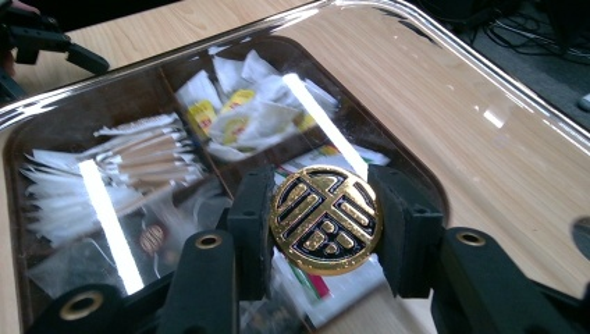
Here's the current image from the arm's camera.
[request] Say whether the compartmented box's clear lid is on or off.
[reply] The clear lid is on, covering the compartments.
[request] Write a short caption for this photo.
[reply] A black gripper holds a gold and black emblem above a clear-lidded box of small packets.
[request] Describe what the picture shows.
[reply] Black gripper fingers hold a round gold and black ornament over a dark compartmented box with a clear cover, filled with wrapped packets, on a light wood-grain table.
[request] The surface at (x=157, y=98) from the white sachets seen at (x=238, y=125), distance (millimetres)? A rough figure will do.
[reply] 96
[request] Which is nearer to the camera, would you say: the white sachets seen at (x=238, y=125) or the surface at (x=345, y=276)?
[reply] surface at (x=345, y=276)
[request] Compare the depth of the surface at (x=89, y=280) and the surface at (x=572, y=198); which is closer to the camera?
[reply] surface at (x=89, y=280)
